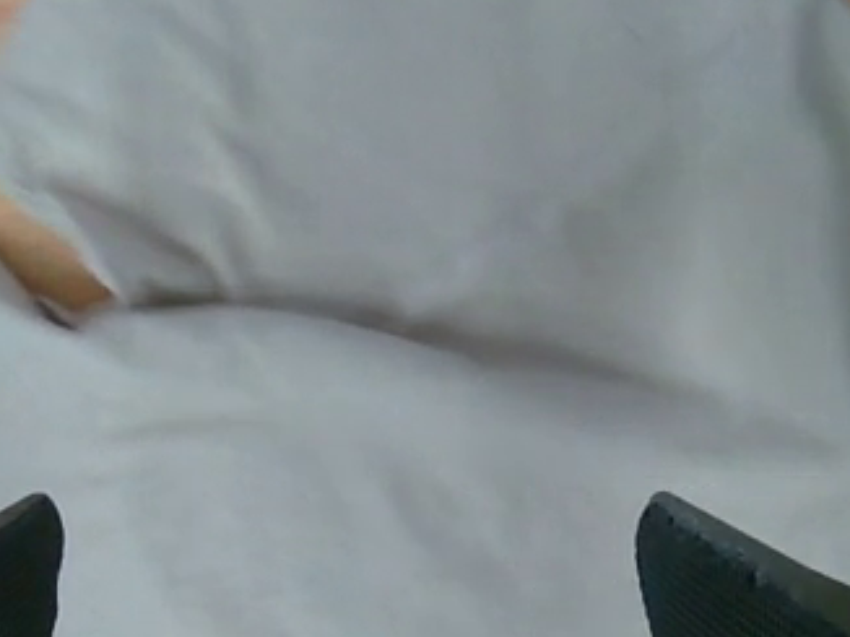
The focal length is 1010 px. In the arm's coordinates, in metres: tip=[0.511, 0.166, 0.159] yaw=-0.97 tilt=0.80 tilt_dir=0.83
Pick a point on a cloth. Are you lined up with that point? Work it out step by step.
Cloth: pixel (567, 217)
Going straight down, the gripper lands at: (467, 419)
Error right in the picture ≈ 0.026 m
Error up in the picture ≈ 0.055 m
Picture right, in the arm's axes = (cos(yaw), sin(yaw)) = (cos(-0.97), sin(-0.97)) = (0.565, -0.825)
Picture up, in the arm's axes = (-sin(yaw), cos(yaw)) = (0.825, 0.565)
Move = error right × picture right + error up × picture up = 0.026 × (0.565, -0.825) + 0.055 × (0.825, 0.565) = (0.060, 0.010) m
New position = tip + move = (0.511, 0.166) + (0.060, 0.010) = (0.571, 0.176) m
Length of the move = √(0.060² + 0.010²) = 0.061 m
Lined up (within 0.02 m)? 0.061 ≥ 0.02, so no
